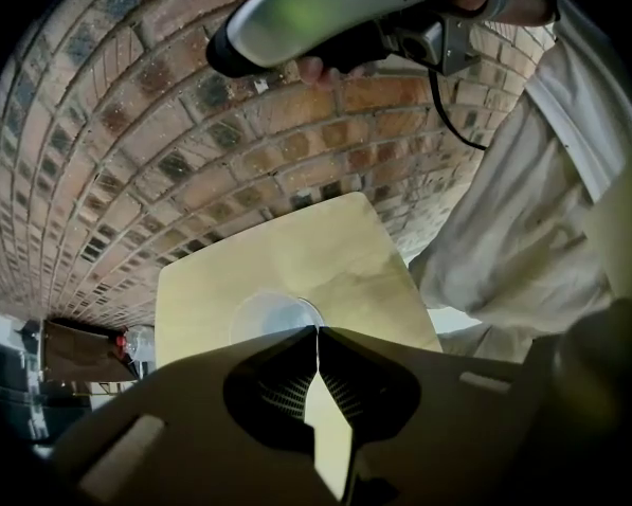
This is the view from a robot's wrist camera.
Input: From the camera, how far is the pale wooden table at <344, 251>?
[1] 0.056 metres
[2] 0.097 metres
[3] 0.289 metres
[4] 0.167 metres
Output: 3
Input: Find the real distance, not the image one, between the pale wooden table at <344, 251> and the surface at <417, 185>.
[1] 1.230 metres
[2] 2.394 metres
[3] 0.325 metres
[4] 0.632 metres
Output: 3
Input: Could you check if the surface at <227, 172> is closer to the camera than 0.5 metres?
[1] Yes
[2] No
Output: 1
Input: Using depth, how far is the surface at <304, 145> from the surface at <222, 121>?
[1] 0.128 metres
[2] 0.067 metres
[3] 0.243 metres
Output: 1
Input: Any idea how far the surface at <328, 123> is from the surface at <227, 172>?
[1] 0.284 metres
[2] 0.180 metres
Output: 2
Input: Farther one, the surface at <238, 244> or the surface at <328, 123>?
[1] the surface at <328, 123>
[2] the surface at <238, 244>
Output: 2
